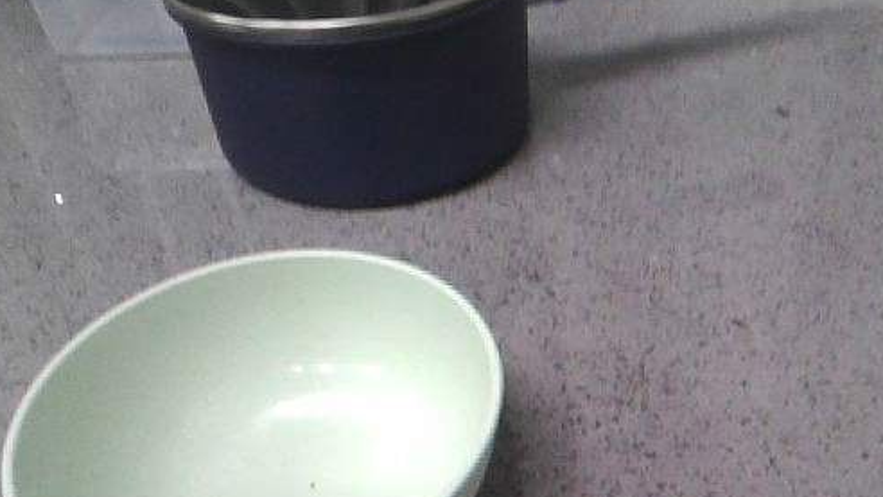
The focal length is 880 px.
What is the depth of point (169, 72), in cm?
52.8
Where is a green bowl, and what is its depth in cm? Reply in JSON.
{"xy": [255, 436], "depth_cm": 30.9}
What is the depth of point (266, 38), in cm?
35.2
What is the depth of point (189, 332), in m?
0.296
